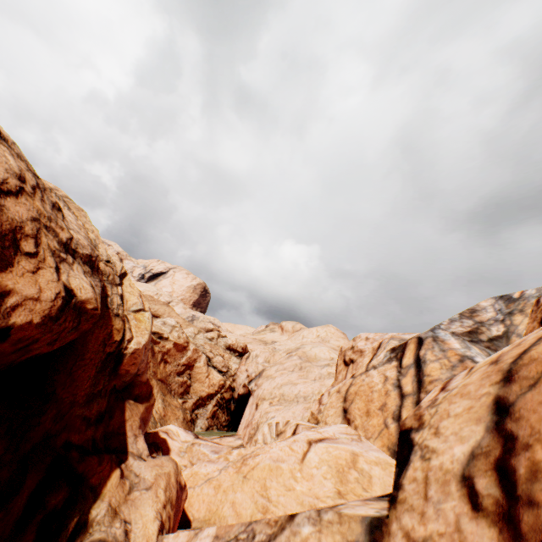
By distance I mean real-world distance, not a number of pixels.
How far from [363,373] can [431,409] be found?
10596 mm

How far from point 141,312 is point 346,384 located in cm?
1314

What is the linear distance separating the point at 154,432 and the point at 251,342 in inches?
1040

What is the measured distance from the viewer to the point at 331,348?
32.2 metres

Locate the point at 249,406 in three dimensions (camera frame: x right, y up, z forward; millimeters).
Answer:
(-1891, -11904, 23734)

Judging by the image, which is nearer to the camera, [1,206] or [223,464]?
[1,206]

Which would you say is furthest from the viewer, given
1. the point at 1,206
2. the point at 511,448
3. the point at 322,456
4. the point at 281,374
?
the point at 281,374

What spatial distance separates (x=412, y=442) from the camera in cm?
640

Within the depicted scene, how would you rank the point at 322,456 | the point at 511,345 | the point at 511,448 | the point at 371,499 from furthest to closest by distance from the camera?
the point at 322,456 → the point at 371,499 → the point at 511,345 → the point at 511,448

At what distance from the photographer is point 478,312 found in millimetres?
14617

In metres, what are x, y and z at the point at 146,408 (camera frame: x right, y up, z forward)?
(-5.71, -6.30, 12.40)

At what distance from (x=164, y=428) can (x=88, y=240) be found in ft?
52.4

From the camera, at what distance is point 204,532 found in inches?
287

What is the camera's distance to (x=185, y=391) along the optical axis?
28078 mm

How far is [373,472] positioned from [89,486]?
32.8 ft

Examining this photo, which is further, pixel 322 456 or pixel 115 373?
pixel 322 456

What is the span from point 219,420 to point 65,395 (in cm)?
2482

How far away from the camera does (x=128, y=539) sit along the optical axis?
286 inches

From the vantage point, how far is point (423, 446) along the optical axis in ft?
19.5

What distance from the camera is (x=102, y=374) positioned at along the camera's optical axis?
10.0m

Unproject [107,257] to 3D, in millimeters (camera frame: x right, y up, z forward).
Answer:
(-7661, 657, 12734)

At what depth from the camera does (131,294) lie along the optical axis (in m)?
14.1

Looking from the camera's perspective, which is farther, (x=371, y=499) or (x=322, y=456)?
(x=322, y=456)
